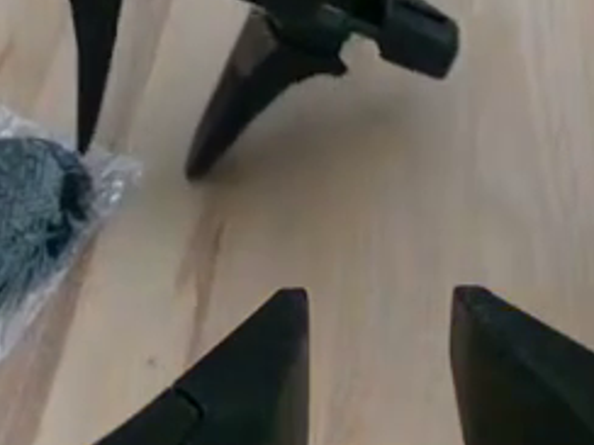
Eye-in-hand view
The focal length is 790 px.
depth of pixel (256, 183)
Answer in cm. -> It's 31.1 cm away.
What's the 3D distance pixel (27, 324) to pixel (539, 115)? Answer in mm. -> Somewhere around 214 mm.
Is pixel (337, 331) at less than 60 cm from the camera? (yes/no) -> yes
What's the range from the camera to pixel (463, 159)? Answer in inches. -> About 12.2 in.
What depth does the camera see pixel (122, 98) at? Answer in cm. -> 33.9 cm, roughly.
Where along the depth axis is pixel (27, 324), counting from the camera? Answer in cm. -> It's roughly 28.4 cm from the lens.
